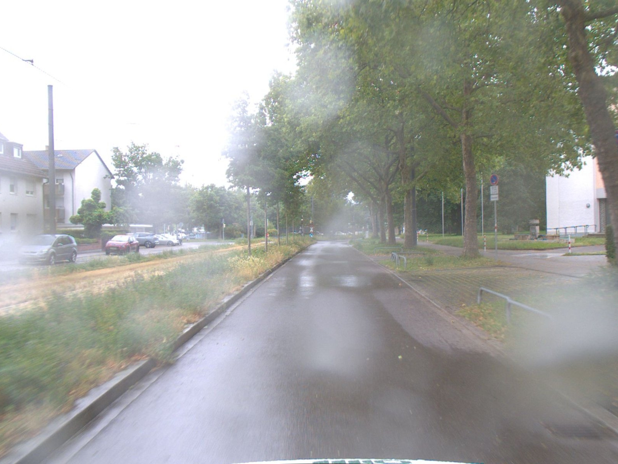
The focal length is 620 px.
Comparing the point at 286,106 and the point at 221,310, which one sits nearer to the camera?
the point at 221,310

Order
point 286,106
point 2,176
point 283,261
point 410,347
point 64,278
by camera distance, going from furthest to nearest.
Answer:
point 2,176 → point 286,106 → point 283,261 → point 64,278 → point 410,347

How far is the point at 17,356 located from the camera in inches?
210

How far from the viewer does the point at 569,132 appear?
62.2 feet

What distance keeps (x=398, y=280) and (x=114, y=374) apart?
13.2 metres

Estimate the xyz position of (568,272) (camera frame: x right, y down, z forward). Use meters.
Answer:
(8.04, 1.19, 19.05)

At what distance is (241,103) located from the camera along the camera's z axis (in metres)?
24.4

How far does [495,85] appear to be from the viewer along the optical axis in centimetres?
2090

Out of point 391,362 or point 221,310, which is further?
point 221,310

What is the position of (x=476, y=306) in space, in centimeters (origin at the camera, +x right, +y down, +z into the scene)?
(310, 132, 1147)

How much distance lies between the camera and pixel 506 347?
8.21 m

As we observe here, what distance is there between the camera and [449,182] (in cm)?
4678

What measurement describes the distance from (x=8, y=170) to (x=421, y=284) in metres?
40.9

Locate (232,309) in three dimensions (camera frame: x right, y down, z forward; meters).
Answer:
(-1.45, 1.41, 11.93)

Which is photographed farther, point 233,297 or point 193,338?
point 233,297

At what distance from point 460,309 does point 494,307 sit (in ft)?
2.23

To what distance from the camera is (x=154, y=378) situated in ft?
22.2

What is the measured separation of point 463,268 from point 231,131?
33.1ft

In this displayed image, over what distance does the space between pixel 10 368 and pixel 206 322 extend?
16.8ft

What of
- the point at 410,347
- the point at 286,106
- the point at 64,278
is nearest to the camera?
the point at 410,347

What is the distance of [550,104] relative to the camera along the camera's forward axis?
1957cm

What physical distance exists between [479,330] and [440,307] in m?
2.86

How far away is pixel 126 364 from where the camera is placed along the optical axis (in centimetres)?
647
